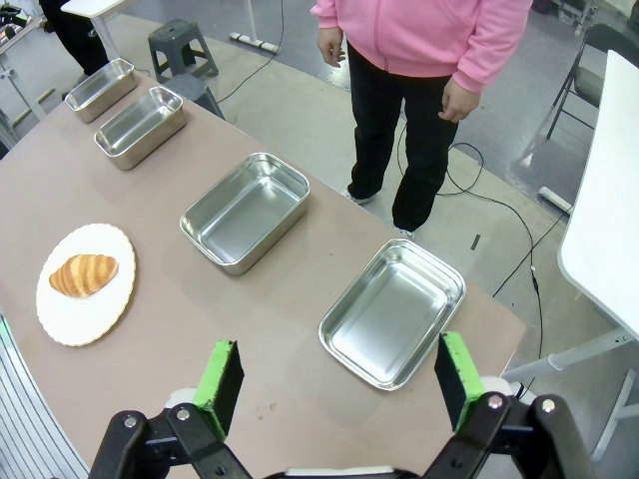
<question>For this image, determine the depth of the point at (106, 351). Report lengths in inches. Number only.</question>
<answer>18.5</answer>
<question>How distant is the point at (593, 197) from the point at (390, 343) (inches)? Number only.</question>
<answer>21.1</answer>
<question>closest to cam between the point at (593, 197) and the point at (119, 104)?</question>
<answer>point at (593, 197)</answer>
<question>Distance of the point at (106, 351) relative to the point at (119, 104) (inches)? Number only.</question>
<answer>23.5</answer>
